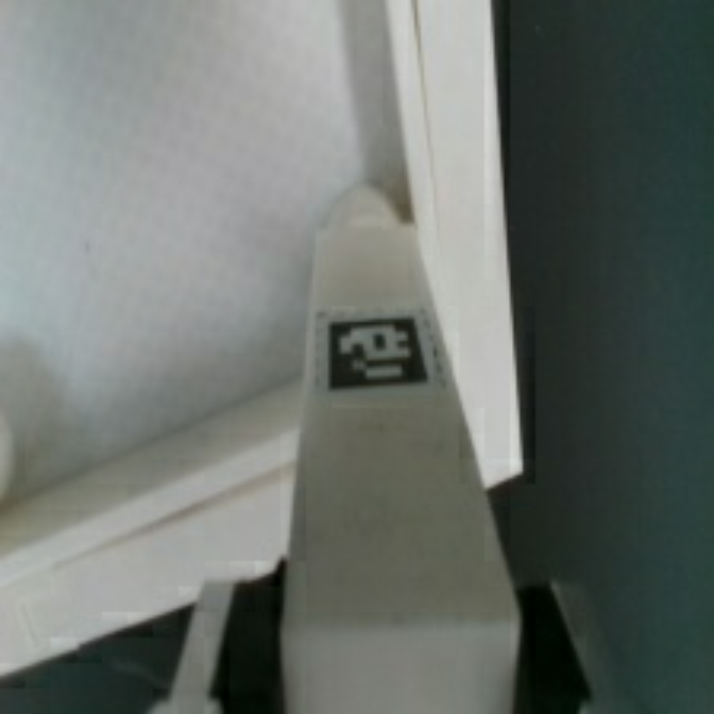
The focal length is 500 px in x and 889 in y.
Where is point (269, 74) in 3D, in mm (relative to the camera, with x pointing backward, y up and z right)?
(-177, 54, -33)

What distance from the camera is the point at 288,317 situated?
0.640 ft

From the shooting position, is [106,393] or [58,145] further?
[106,393]

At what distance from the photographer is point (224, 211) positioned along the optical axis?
186 millimetres

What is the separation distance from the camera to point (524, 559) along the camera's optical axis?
22.3cm

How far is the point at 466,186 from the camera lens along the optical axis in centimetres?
15.8

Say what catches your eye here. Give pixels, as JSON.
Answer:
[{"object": "tagged leg", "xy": [390, 479]}]

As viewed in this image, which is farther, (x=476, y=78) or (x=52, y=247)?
(x=52, y=247)

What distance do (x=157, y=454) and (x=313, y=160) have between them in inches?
3.50

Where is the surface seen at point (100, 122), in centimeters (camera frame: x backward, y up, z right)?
(-17.9, 4.6, -9.3)

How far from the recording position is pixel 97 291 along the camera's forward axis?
192 mm

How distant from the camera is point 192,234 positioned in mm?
188

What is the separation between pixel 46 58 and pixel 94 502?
0.298ft

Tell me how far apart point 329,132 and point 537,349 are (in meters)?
0.095

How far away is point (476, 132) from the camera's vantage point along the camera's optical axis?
155 millimetres

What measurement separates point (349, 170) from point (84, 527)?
0.398ft

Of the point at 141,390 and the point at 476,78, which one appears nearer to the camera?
the point at 476,78

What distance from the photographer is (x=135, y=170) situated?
0.600 ft
